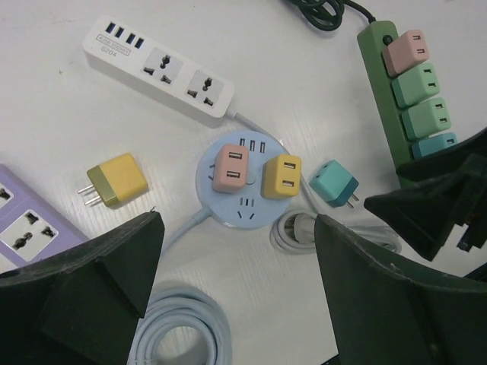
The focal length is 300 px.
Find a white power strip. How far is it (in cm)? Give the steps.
Position in the image: (119, 51)
Edge pixels: (88, 35), (228, 107)
Apparent span = √((228 − 88)² + (107 − 35)²) = 157 px
True span ≈ 15.6 cm
Distance from the camera = focal length × true span ÷ apparent span = 300 × 15.6 ÷ 157 = 29.8 cm
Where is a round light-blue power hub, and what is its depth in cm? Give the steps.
Position in the image: (242, 209)
Edge pixels: (238, 131), (246, 227)
Apparent span = √((246 − 238)² + (227 − 131)²) = 96 px
True span ≈ 10.4 cm
Distance from the camera = focal length × true span ÷ apparent span = 300 × 10.4 ÷ 96 = 32.5 cm
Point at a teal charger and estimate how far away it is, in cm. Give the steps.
Position in the image: (333, 182)
Edge pixels: (319, 169), (349, 198)
Apparent span = √((349 − 319)² + (198 − 169)²) = 42 px
True span ≈ 4.9 cm
Distance from the camera = focal length × true span ÷ apparent span = 300 × 4.9 ÷ 42 = 35.0 cm
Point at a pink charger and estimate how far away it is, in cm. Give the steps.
Position in the image: (406, 52)
Edge pixels: (398, 38), (413, 67)
Apparent span = √((413 − 398)² + (67 − 38)²) = 33 px
True span ≈ 4.2 cm
Distance from the camera = focal length × true span ÷ apparent span = 300 × 4.2 ÷ 33 = 38.2 cm
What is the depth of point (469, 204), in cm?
20.7
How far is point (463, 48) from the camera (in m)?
0.50
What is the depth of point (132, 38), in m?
0.31
